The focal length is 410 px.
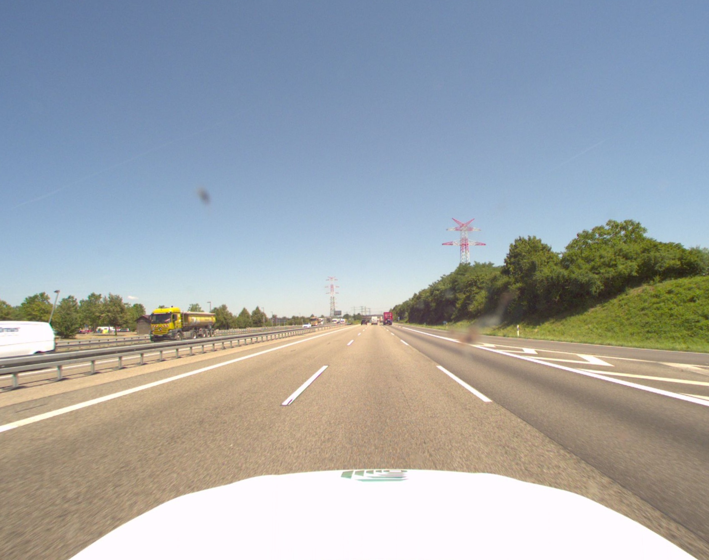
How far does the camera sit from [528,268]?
139 ft

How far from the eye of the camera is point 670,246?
108 ft

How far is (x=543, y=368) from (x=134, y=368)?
44.1ft

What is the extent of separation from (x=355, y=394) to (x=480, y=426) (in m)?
3.14

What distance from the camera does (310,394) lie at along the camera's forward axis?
326 inches

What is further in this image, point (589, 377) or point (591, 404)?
point (589, 377)

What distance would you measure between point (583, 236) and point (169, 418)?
48.1m

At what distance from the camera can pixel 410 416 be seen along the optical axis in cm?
626

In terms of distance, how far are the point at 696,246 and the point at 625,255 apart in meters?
4.74

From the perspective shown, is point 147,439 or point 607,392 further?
point 607,392

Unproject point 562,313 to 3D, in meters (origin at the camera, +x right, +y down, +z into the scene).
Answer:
(19.10, 3.07, 36.72)

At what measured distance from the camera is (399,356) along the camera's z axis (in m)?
17.0

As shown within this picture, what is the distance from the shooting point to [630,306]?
29573 mm

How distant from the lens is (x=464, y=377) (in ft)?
33.8

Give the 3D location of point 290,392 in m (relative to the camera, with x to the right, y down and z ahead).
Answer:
(-1.39, 2.41, 8.72)

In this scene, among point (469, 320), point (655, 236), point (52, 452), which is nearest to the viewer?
point (52, 452)

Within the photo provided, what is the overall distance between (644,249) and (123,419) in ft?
125

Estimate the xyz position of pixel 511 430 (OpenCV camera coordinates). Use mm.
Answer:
(2164, 2044, 5371)

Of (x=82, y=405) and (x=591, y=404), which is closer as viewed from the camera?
(x=591, y=404)

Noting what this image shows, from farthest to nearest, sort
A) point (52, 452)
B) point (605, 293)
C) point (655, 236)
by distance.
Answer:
point (655, 236) → point (605, 293) → point (52, 452)

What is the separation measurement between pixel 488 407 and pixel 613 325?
2670 cm

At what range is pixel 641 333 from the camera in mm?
25086

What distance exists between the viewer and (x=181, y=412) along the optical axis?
686cm
